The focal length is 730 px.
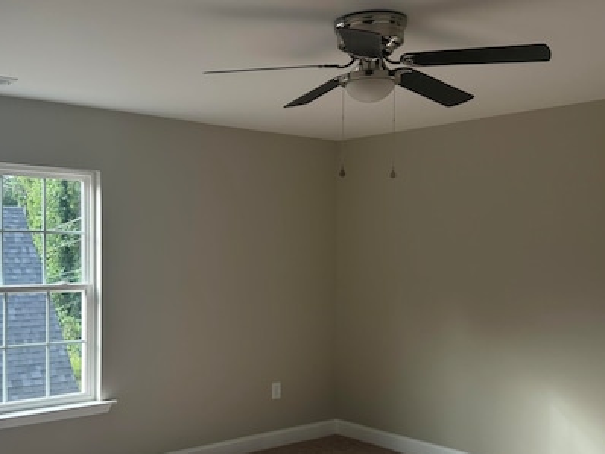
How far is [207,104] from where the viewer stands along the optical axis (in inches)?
166

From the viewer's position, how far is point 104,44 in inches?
118

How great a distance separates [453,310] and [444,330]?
0.50ft

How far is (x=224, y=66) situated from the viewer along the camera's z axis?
3366 millimetres

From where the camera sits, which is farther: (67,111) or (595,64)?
(67,111)

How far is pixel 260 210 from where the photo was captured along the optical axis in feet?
17.1

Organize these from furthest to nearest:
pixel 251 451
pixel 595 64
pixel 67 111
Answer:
pixel 251 451, pixel 67 111, pixel 595 64

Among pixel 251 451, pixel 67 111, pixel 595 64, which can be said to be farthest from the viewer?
pixel 251 451

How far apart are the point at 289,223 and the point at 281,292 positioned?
50cm

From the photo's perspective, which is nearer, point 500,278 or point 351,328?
point 500,278

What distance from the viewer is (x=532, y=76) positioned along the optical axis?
3655 millimetres

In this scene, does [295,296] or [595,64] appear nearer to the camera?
[595,64]

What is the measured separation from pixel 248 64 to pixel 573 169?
2.10 meters

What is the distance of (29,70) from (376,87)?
1698 millimetres

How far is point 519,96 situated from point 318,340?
2372 millimetres

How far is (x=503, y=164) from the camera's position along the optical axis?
4.69 metres

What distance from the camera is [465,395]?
16.0 ft

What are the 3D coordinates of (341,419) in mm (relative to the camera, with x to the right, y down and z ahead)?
(300, 1496, 5648)

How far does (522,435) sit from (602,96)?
203cm

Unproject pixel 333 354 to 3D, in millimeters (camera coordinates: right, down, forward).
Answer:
(240, 993, 5695)

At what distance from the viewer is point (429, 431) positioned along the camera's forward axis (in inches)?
199

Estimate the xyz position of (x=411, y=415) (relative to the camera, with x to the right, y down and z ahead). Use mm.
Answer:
(762, 1328, 5175)

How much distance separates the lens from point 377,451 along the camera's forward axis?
5.19 meters
